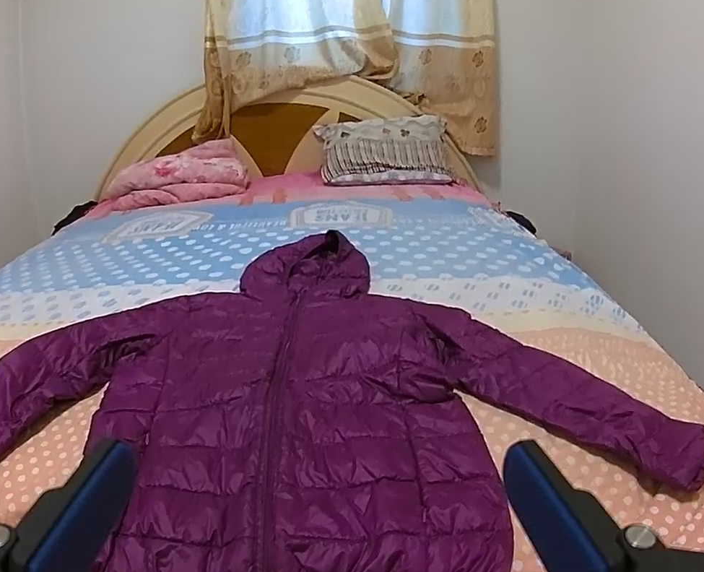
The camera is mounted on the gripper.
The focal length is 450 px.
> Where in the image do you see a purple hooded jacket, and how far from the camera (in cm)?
(x=285, y=438), 38 cm
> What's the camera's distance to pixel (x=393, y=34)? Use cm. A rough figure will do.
177
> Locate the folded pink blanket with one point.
(x=184, y=174)
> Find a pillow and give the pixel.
(x=386, y=152)
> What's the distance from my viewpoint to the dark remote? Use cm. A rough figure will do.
Not found
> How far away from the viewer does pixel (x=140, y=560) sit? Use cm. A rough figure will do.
26
